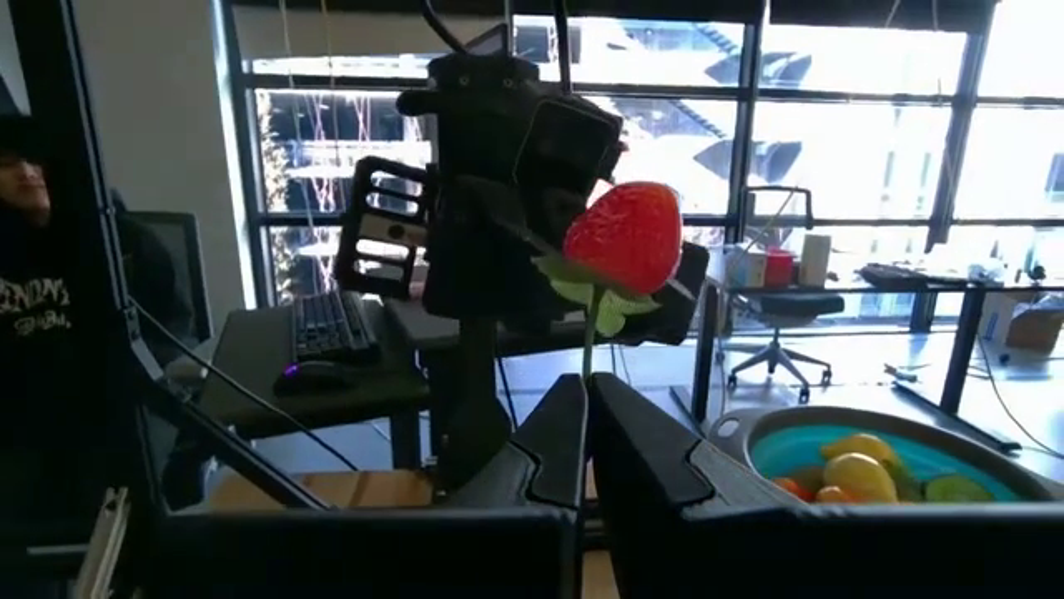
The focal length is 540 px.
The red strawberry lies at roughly 103 millimetres from the camera.
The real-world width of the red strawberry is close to 20 millimetres.
